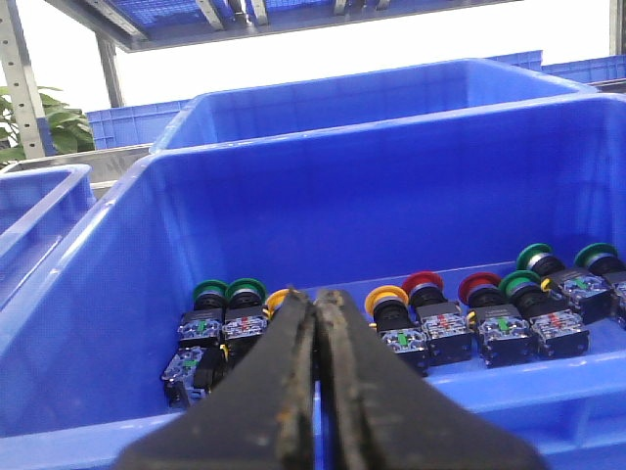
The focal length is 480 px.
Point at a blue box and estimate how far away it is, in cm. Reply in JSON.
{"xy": [227, 117], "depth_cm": 72.8}
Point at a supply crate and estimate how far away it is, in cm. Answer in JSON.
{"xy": [55, 203], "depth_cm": 34.4}
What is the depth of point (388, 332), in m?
0.37
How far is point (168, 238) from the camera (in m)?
0.42
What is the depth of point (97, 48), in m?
1.80
